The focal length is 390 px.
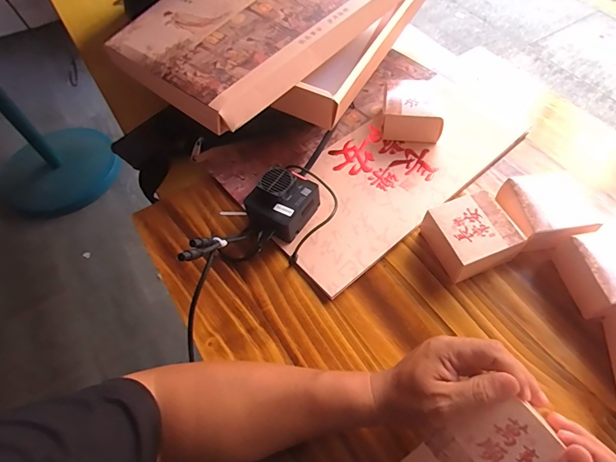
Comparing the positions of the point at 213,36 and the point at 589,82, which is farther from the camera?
the point at 589,82

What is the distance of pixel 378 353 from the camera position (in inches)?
16.91

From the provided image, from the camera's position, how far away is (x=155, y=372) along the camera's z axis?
1.222 ft

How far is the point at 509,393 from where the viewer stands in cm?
28.7

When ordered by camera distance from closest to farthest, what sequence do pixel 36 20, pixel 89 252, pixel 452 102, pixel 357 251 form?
pixel 357 251
pixel 452 102
pixel 89 252
pixel 36 20

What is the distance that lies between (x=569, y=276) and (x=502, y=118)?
0.308 m

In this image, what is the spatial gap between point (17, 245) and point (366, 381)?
5.566ft

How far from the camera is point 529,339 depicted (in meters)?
0.424

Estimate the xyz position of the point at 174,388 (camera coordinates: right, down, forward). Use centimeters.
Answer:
(-11.9, 14.2, 36.0)

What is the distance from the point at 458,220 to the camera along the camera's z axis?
1.495 ft

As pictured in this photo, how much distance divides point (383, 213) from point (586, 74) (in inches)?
81.20

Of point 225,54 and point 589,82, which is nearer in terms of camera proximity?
point 225,54

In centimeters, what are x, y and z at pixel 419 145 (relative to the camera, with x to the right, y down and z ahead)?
(17.7, -13.5, 59.4)

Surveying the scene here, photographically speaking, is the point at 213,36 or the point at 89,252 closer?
the point at 213,36

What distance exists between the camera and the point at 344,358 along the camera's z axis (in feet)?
1.419

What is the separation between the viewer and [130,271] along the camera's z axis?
152.0 cm

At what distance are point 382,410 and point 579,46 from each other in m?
2.535

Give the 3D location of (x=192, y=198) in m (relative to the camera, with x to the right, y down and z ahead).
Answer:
(-0.165, -0.047, 0.571)

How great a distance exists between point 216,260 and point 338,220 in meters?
0.170

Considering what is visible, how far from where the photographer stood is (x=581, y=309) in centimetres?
42.8

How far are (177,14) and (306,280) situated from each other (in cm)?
45.3

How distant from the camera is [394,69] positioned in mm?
702

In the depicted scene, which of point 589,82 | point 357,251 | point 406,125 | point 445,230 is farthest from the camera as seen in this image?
point 589,82
